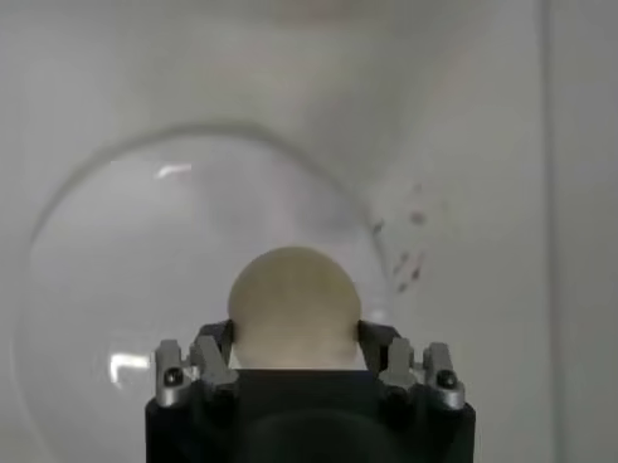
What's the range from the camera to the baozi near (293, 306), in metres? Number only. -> 0.228
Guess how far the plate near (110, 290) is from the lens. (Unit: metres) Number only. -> 0.340
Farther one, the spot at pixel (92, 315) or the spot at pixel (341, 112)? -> spot at pixel (341, 112)
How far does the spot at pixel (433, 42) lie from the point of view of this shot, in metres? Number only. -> 0.433
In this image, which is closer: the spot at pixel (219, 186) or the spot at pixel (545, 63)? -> spot at pixel (219, 186)
